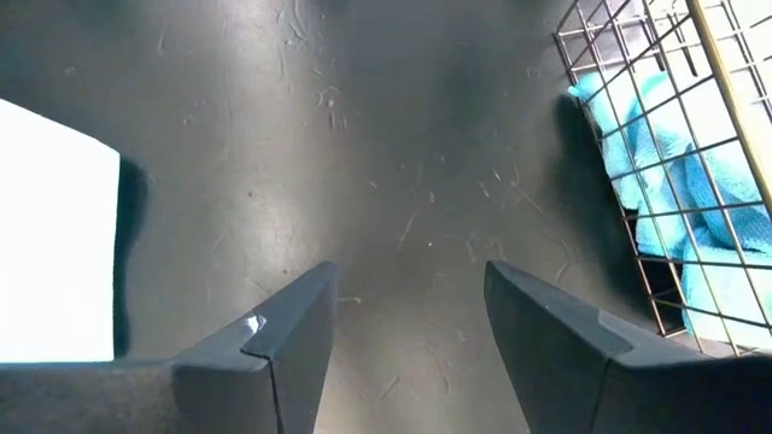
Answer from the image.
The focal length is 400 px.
Question: 60 millimetres forward along the gripper axis — would that still leave it short of the cloth at pixel (688, 191)? Answer yes or no.
Answer: Yes.

Question: How far sideways must you move the gripper to be aligned with the cloth at pixel (688, 191)?
Answer: 172 millimetres to the right, approximately.

